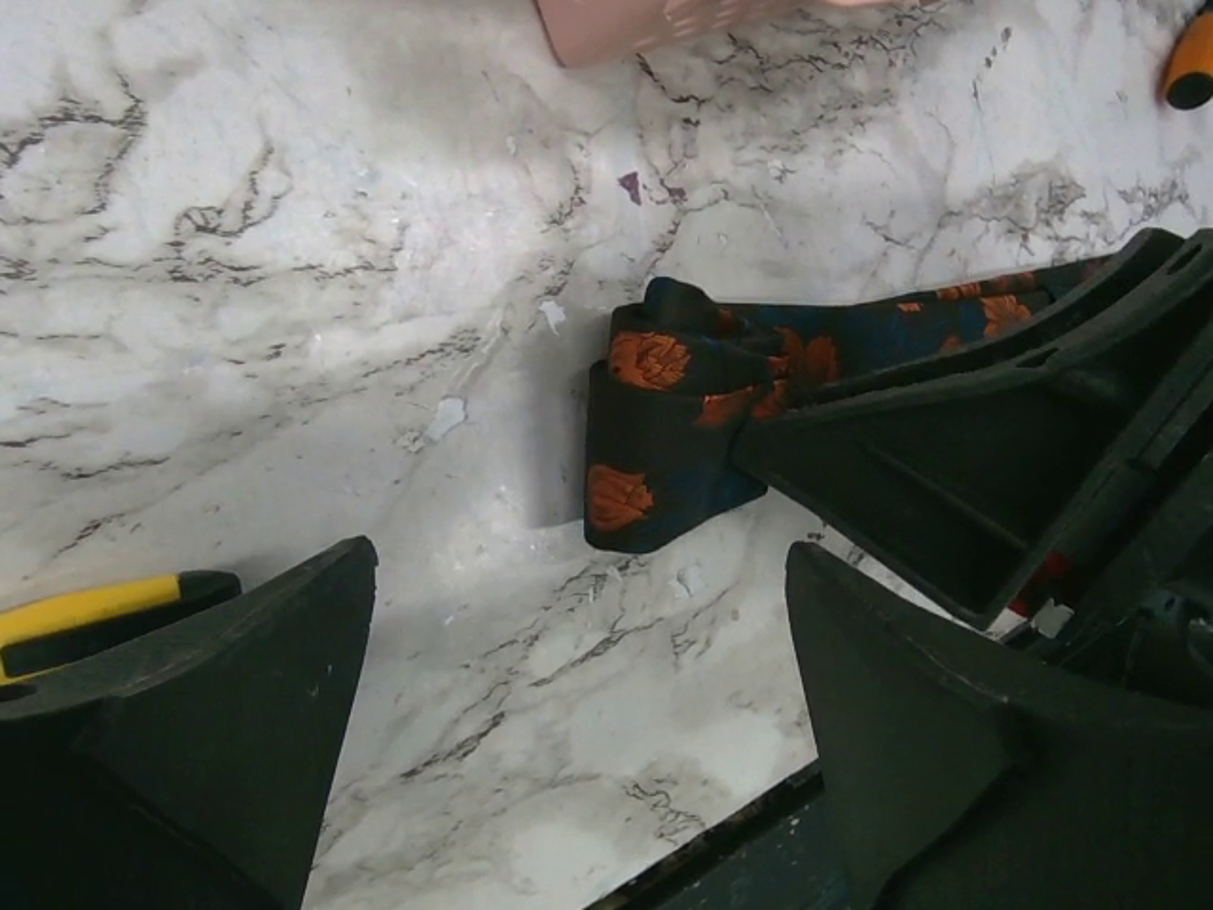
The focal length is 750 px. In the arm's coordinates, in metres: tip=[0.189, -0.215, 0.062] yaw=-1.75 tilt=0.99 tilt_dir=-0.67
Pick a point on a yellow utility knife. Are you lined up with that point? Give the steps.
Yellow utility knife: pixel (52, 634)
Going straight down, the gripper lands at: (468, 530)
Error right in the picture ≈ -0.086 m
Error up in the picture ≈ -0.011 m
Picture right, in the arm's axes = (cos(yaw), sin(yaw)) = (cos(-1.75), sin(-1.75)) = (-0.178, -0.984)
Picture up, in the arm's axes = (-sin(yaw), cos(yaw)) = (0.984, -0.178)
Move = error right × picture right + error up × picture up = -0.086 × (-0.178, -0.984) + (-0.011) × (0.984, -0.178) = (0.004, 0.087) m
New position = tip + move = (0.189, -0.215) + (0.004, 0.087) = (0.193, -0.128) m
Distance to move = √(0.004² + 0.087²) = 0.087 m
Lined up (within 0.02 m)? 0.087 ≥ 0.02, so no
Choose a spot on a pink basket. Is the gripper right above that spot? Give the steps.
Pink basket: pixel (588, 29)
Going straight down, the gripper lands at: (468, 530)
Error right in the picture ≈ 0.023 m
Error up in the picture ≈ 0.125 m
Picture right, in the arm's axes = (cos(yaw), sin(yaw)) = (cos(-1.75), sin(-1.75)) = (-0.178, -0.984)
Picture up, in the arm's axes = (-sin(yaw), cos(yaw)) = (0.984, -0.178)
Move = error right × picture right + error up × picture up = 0.023 × (-0.178, -0.984) + 0.125 × (0.984, -0.178) = (0.119, -0.045) m
New position = tip + move = (0.189, -0.215) + (0.119, -0.045) = (0.308, -0.260) m
Distance to move = √(0.119² + (-0.045)²) = 0.127 m
Lined up (within 0.02 m)? 0.127 ≥ 0.02, so no
